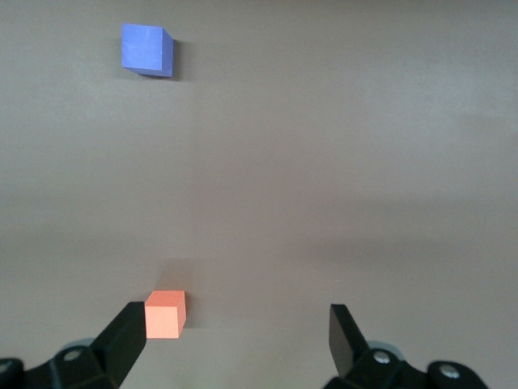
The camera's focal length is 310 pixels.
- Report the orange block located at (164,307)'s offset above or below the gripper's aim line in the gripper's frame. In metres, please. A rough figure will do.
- Move 0.18 metres down.
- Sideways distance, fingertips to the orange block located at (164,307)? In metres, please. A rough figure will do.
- Something like 0.15 metres left.
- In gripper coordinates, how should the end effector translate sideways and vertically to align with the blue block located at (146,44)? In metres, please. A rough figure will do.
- It's 0.15 metres left and 0.25 metres up in the gripper's frame.
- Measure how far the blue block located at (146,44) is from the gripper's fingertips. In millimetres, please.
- 434 millimetres in a straight line.
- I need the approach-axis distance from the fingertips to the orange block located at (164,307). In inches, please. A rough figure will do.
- 14 inches or so.
